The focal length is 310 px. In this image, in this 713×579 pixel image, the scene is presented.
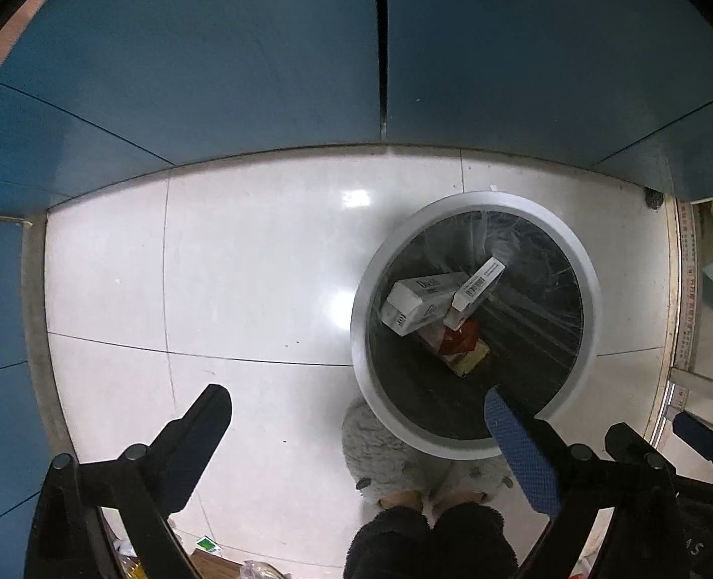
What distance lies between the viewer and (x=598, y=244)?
17.19 inches

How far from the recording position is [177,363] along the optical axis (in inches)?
20.57

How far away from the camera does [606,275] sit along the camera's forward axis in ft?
1.438

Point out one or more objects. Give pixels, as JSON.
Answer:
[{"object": "medicine box", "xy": [477, 290]}, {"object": "red wrapper", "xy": [460, 338]}]

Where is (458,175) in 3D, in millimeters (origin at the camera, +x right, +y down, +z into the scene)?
(167, -188, 460)

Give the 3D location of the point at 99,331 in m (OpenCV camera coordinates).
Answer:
(-0.612, 0.095, 0.537)

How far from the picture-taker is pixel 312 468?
1.666 ft

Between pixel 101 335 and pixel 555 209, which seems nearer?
pixel 555 209

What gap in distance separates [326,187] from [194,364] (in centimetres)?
40.6

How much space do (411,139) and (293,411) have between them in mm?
488

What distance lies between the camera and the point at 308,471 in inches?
20.02

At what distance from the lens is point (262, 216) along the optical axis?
0.492 meters

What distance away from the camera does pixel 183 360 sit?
1.706 ft

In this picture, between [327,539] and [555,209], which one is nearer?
[555,209]

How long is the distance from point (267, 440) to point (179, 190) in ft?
1.658

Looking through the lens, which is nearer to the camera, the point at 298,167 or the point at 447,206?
the point at 447,206

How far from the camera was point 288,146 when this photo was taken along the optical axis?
43.6 cm

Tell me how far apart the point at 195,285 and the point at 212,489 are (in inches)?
18.00
